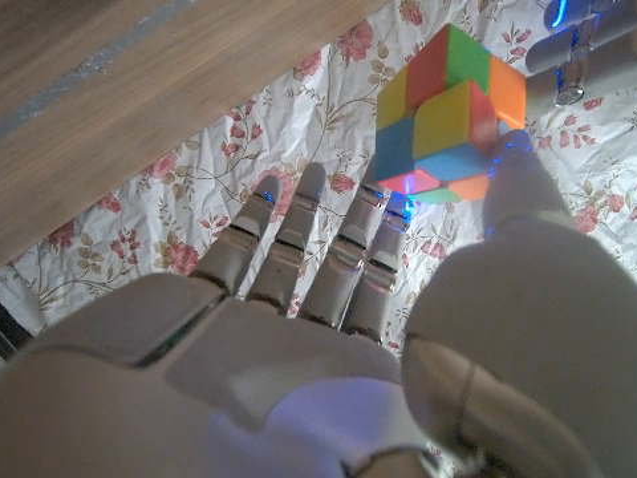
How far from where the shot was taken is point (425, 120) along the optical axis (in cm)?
12.0

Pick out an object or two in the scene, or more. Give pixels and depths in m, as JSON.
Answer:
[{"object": "cube", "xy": [449, 114], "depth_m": 0.111}]

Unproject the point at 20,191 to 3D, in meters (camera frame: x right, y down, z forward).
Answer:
(-0.319, -0.046, 0.349)

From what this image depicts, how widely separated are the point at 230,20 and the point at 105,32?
109mm

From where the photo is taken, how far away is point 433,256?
21.12 inches

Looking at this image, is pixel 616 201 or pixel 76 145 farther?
pixel 616 201

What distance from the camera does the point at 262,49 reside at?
0.38 meters

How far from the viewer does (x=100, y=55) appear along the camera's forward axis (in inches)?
9.53

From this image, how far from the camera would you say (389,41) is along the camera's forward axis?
0.48 m

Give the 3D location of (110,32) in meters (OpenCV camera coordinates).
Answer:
(-0.147, -0.136, 0.230)

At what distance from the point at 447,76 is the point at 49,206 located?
0.51 m

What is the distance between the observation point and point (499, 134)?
11.6cm

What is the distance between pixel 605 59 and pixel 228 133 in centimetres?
48.3

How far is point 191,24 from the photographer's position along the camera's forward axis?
0.27 metres

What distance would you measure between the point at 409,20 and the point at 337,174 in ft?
0.83

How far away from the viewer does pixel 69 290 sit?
0.55 m

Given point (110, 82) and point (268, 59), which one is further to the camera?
point (268, 59)

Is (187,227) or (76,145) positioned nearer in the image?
(76,145)
